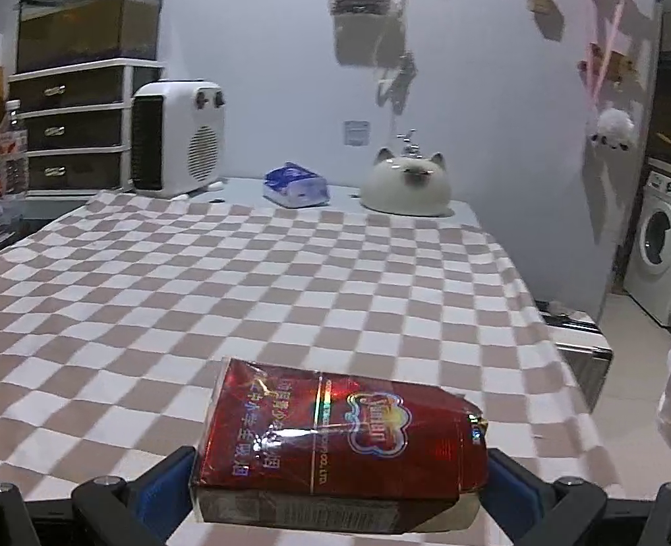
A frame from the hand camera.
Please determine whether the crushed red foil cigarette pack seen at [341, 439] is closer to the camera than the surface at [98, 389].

yep

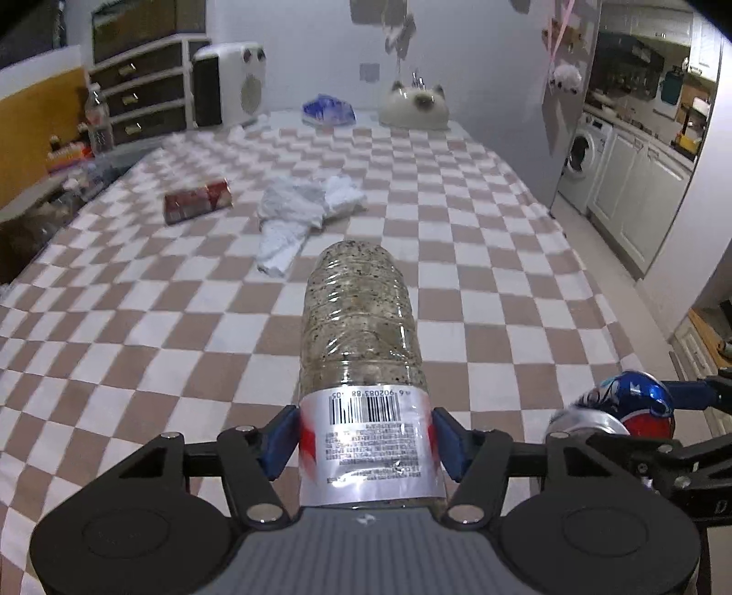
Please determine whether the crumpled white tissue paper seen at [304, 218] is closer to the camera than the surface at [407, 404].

nope

